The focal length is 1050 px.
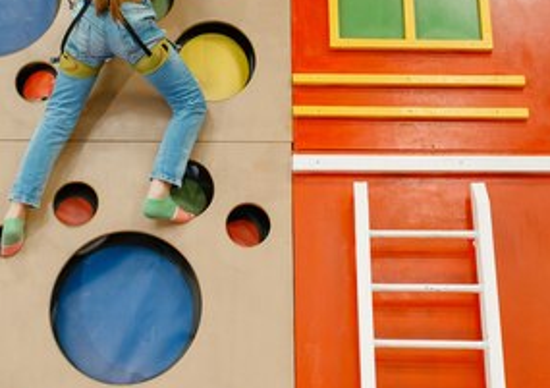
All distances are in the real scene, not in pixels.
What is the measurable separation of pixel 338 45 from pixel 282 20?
0.18m

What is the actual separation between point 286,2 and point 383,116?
1.44 ft

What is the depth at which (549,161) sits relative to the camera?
9.27ft

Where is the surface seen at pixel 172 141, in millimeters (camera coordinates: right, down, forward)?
(-267, -138, 2754)

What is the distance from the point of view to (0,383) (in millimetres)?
2689

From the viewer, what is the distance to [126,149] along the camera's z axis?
9.42 ft

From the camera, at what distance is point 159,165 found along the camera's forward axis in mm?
2749

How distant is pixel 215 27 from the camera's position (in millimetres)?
2991

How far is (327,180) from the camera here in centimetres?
283

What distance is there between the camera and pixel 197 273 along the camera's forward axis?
2.75 meters

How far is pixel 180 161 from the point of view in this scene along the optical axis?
2.75 metres

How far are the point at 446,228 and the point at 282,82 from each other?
606 mm

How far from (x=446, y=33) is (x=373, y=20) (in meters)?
0.21

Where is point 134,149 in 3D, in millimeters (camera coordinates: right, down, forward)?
(-383, -122, 2869)

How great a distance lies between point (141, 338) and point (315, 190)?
60 centimetres

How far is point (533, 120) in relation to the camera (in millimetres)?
2879

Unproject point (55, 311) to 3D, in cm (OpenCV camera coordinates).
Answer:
(-57, 30, 279)

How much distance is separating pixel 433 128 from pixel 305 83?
375 millimetres
